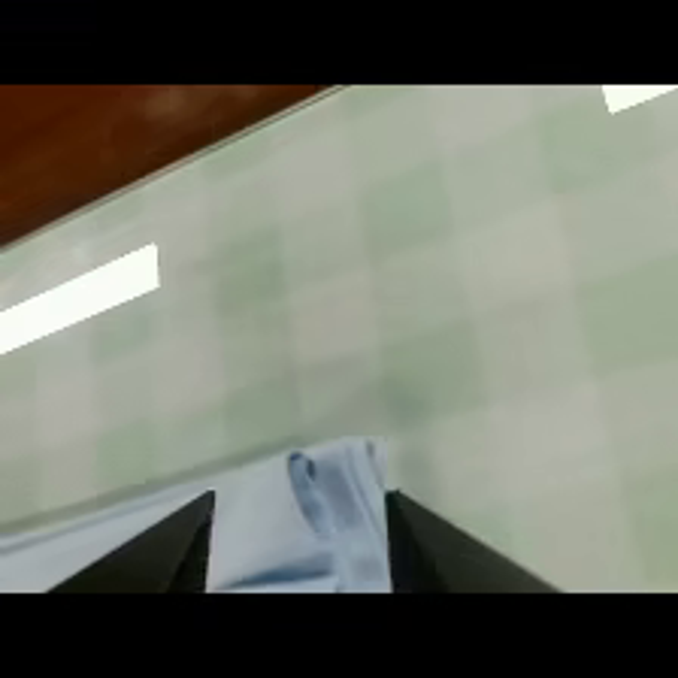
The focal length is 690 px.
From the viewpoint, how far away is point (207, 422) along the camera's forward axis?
0.316m

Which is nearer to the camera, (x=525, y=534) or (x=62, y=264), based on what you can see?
(x=525, y=534)

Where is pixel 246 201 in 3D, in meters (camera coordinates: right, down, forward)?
(-0.023, -0.084, 0.332)

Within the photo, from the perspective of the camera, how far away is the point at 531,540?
0.245m

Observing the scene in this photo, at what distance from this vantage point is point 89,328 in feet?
1.175

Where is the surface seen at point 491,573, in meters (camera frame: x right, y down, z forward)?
(0.040, 0.040, 0.140)

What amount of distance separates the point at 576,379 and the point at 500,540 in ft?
0.208

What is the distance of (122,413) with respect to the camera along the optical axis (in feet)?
1.111

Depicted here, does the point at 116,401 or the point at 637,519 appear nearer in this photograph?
the point at 637,519

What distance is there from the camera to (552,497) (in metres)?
0.244

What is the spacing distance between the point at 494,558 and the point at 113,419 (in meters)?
0.233

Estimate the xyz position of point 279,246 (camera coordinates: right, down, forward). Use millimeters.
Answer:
(-7, -59, 315)

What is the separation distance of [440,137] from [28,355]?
239mm

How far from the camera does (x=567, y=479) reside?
24.3cm

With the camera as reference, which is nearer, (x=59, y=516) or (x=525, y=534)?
(x=525, y=534)

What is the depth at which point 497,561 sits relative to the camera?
0.482ft

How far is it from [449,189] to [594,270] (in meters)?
0.067

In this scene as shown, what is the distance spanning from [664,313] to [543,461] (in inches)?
2.55

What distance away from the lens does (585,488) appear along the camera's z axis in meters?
0.240

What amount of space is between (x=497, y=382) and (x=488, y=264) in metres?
0.046

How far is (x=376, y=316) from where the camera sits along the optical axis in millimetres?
286
